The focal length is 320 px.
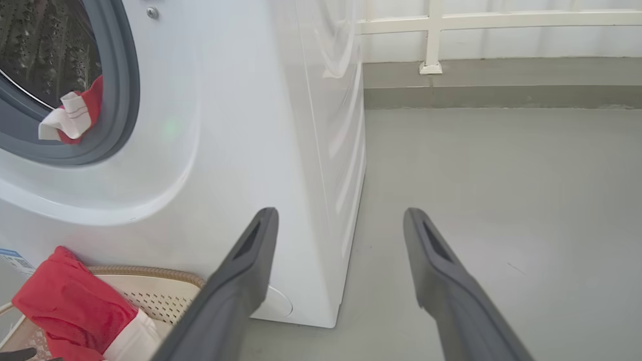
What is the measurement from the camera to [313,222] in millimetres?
304

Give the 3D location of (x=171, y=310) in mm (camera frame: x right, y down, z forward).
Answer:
(-206, 179, 448)

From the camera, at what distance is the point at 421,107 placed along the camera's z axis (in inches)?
37.01

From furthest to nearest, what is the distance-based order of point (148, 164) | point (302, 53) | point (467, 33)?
1. point (467, 33)
2. point (148, 164)
3. point (302, 53)

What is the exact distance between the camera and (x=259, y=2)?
0.607ft

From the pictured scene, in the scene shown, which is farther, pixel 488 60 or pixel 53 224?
pixel 488 60

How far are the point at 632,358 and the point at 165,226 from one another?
580 mm

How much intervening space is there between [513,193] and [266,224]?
656mm

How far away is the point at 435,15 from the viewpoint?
858 millimetres

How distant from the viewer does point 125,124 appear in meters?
0.295

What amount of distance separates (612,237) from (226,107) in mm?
632

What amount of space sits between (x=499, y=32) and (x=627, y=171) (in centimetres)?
56.4

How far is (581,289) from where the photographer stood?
1.467 ft

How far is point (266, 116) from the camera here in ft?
0.776

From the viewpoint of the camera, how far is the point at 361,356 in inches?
16.90

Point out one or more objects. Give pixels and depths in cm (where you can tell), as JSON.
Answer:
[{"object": "washer", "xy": [240, 96], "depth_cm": 23.0}, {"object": "grey ring", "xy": [120, 62]}]

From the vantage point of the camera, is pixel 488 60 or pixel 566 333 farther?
pixel 488 60

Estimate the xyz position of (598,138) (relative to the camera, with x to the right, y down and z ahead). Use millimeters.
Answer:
(651, -98, 705)
